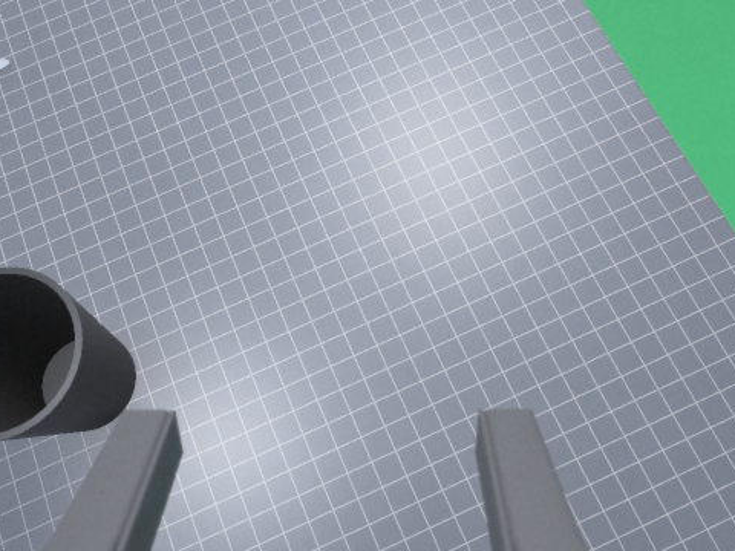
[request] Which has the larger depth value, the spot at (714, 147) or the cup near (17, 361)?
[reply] The spot at (714, 147)
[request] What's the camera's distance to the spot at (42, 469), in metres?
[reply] 0.359 metres
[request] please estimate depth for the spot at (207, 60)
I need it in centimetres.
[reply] 42.4 centimetres
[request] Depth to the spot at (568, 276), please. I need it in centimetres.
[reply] 36.6 centimetres
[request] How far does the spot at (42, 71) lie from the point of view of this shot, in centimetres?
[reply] 43.1 centimetres
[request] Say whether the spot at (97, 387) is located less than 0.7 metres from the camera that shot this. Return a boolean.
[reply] True
